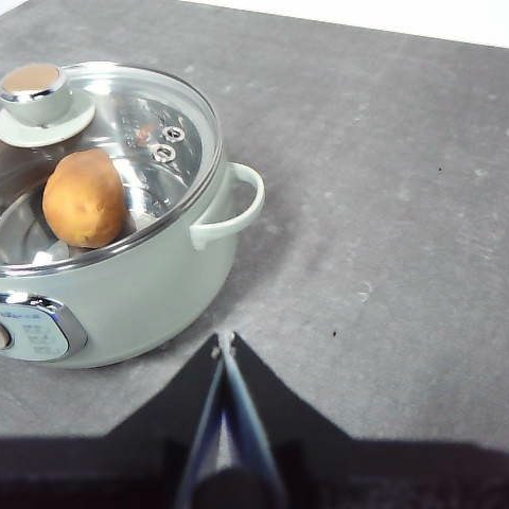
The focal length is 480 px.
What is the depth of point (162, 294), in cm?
33.5
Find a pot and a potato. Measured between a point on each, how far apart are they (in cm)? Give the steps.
Pot: at (31, 297), depth ≈ 29.5 cm
Potato: at (83, 200), depth ≈ 37.4 cm
Gap across the image ≈ 6.9 cm
Depth gap = 37.4 - 29.5 = 7.9 cm
Straight-line distance = √(gap across the image² + depth gap²) = √(6.9² + 7.9²) = 10.5 cm
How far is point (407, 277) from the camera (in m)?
0.421
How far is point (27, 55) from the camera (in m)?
0.759
